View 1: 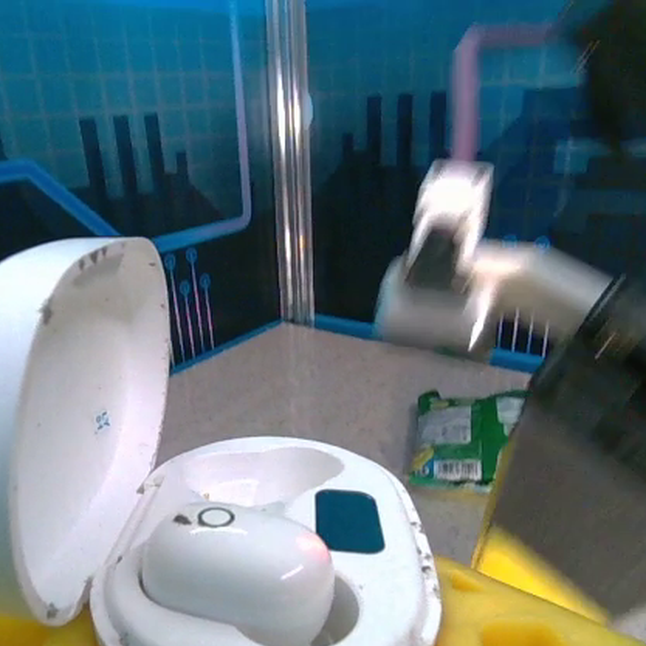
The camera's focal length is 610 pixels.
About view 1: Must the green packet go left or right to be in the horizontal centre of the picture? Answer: Left.
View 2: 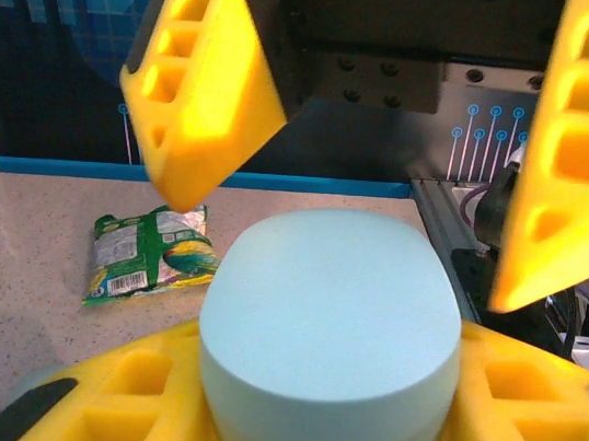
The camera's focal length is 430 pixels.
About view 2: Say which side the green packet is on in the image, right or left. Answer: Left.
